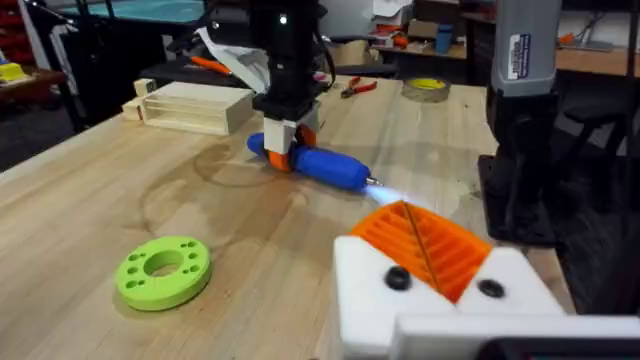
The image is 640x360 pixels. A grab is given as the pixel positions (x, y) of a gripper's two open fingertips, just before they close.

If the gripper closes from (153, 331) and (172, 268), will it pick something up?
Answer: Yes

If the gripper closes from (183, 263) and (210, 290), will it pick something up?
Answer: No

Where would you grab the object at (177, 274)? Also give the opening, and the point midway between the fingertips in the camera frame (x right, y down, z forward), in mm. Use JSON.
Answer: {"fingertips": [[144, 333], [169, 268]], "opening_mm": 77, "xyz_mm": [-151, 108, 346]}

